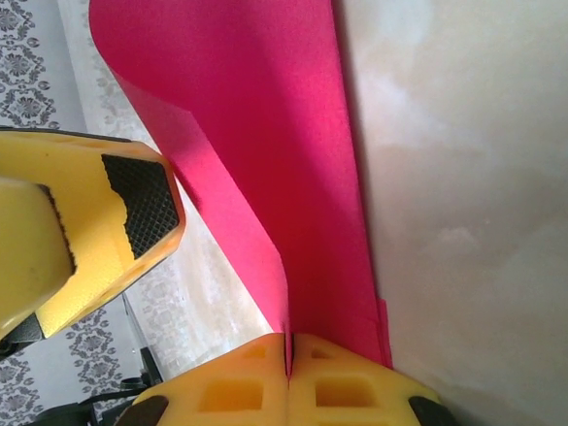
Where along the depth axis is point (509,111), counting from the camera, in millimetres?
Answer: It's 44 millimetres away.
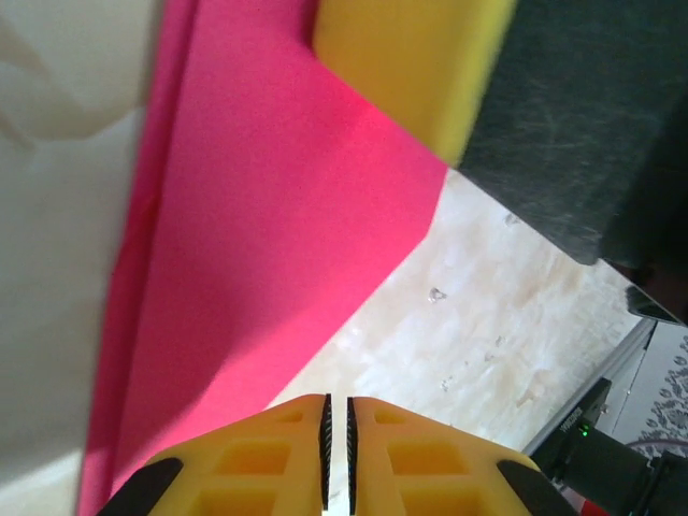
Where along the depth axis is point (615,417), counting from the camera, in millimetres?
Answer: It's 654 millimetres away.
